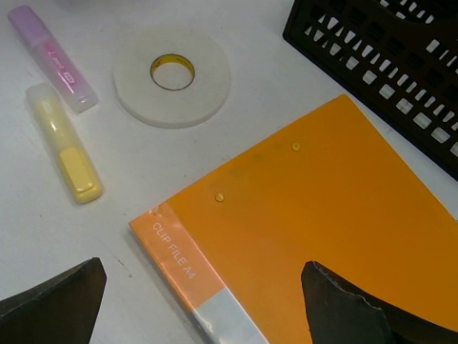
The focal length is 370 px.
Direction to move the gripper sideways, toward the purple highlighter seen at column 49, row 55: left.
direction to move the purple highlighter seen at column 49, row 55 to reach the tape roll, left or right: right
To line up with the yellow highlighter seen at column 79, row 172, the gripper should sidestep left.
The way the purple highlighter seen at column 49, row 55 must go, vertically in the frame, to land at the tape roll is down.
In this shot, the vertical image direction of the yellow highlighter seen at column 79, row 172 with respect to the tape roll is down.
